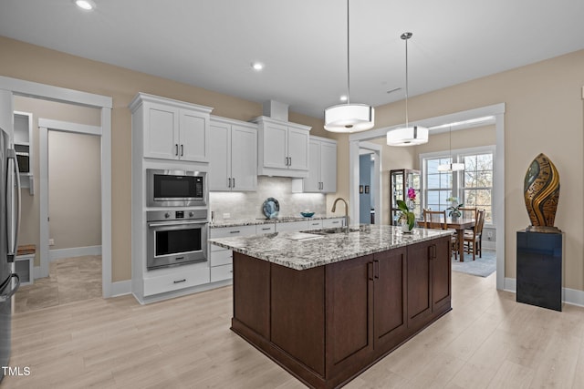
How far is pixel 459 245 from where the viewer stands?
224 inches

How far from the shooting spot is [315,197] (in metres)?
6.18

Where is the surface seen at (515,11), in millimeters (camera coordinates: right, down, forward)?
(2012, -1654, 2717)

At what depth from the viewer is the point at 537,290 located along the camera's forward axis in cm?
338

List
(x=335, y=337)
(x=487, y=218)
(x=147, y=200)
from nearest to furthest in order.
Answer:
(x=335, y=337), (x=147, y=200), (x=487, y=218)

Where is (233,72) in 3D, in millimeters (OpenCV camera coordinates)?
(-784, -1630, 4016)

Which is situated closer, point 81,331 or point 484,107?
point 81,331

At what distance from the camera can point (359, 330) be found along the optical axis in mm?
2160

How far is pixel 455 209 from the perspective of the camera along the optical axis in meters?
6.37

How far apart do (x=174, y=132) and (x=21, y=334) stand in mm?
2493

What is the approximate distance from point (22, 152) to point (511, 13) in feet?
21.1

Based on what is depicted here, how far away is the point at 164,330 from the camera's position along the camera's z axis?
284 cm

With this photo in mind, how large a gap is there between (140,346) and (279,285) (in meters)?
1.35

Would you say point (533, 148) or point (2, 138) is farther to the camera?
point (533, 148)

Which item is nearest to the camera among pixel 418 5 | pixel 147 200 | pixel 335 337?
pixel 335 337

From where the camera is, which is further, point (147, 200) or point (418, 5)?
point (147, 200)

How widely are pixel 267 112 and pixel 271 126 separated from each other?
35 cm

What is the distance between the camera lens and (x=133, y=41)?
320cm

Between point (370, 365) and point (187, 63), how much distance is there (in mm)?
3762

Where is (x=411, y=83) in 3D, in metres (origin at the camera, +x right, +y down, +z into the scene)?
(1.74, -1.63, 4.40)

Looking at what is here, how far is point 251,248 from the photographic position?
6.99 ft

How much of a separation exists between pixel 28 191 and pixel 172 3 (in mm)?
4081

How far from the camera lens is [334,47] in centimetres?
337
